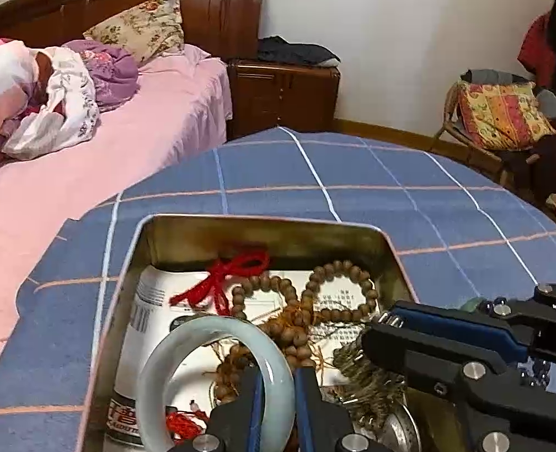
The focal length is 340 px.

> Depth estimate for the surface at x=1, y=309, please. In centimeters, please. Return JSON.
{"value_cm": 33.2}
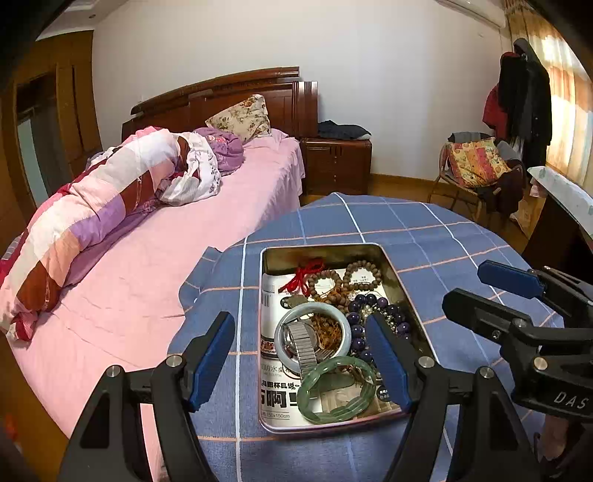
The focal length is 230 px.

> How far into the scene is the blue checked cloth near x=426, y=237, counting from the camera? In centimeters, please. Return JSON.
{"value_cm": 35.5}
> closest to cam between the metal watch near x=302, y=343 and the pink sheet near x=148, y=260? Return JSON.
{"value": "metal watch"}
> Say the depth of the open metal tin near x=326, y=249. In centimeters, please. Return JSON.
{"value_cm": 28.5}
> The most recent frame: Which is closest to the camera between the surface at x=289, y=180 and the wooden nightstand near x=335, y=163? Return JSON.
{"value": "surface at x=289, y=180"}
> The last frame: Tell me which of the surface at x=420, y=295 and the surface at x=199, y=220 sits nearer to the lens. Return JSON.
{"value": "surface at x=420, y=295"}
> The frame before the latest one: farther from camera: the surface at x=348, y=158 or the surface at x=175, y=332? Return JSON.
{"value": "surface at x=348, y=158"}
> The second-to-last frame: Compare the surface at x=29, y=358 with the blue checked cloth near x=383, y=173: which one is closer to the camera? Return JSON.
{"value": "surface at x=29, y=358"}
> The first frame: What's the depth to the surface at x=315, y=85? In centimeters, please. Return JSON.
{"value_cm": 156.3}
